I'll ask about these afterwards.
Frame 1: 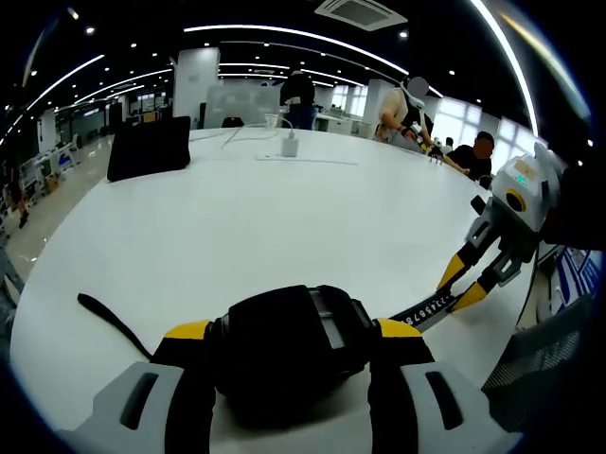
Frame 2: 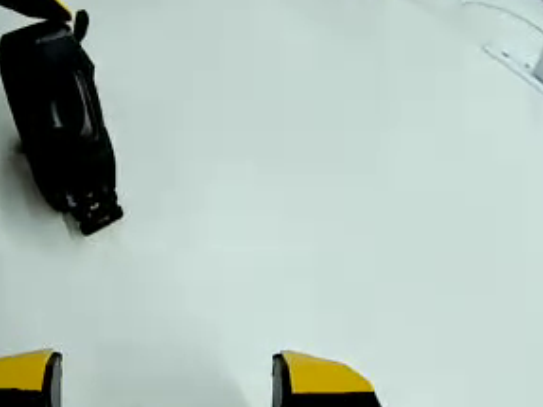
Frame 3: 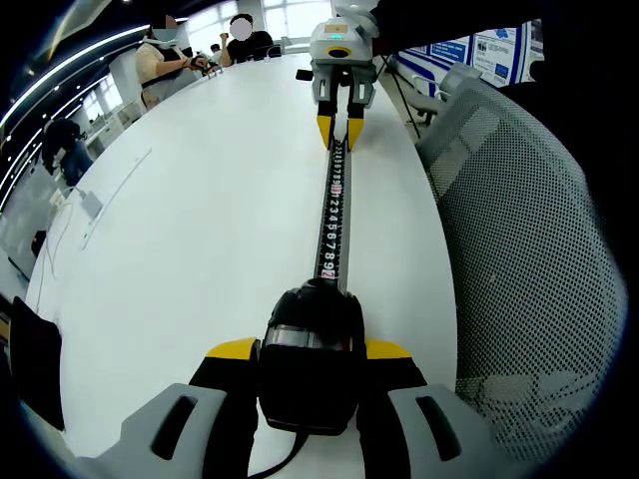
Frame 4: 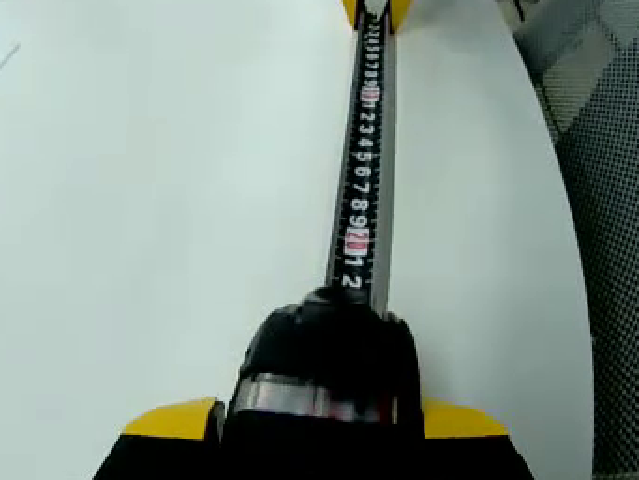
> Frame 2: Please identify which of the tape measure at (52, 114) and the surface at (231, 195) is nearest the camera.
the tape measure at (52, 114)
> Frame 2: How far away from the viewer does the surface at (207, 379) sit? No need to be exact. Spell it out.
sixteen centimetres
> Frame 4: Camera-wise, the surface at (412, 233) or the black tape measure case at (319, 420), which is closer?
the black tape measure case at (319, 420)
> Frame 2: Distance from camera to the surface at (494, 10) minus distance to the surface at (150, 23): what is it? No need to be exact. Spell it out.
twenty-one centimetres
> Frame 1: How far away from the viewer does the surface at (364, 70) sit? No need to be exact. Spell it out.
four hundred thirty-four centimetres
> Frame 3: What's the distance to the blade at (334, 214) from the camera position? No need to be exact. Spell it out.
twenty-two centimetres
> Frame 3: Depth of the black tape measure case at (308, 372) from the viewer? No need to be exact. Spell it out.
seven centimetres
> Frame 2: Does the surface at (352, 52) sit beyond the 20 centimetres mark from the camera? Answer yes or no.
yes
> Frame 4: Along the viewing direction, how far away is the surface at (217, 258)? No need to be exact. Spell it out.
twenty centimetres
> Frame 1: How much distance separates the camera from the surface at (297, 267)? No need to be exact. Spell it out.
twenty-one centimetres
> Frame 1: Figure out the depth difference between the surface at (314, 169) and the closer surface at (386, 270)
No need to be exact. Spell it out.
twenty-five centimetres
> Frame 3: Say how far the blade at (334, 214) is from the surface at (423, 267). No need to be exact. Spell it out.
ten centimetres
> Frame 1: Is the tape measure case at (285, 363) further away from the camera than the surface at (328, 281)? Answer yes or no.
no
